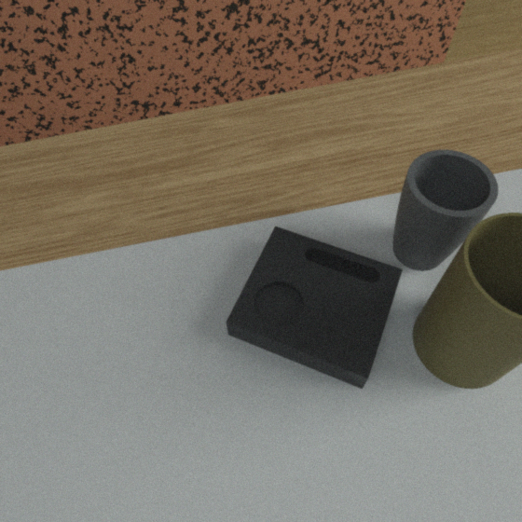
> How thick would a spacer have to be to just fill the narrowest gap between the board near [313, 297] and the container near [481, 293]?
1.8 cm
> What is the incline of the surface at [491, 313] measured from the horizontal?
90°
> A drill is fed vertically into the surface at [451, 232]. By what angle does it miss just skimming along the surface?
4°
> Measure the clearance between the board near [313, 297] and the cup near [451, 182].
1.3 cm
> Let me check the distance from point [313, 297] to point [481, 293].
10.4 cm
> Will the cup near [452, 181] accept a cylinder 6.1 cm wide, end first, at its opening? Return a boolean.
false
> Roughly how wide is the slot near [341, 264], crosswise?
1.1 cm
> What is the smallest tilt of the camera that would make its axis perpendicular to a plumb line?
58°
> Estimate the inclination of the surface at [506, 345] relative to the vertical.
0°
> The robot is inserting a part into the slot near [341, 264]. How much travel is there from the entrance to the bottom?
1.1 cm
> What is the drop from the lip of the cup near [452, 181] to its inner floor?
6.6 cm
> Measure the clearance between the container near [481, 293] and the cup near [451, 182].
1.5 cm
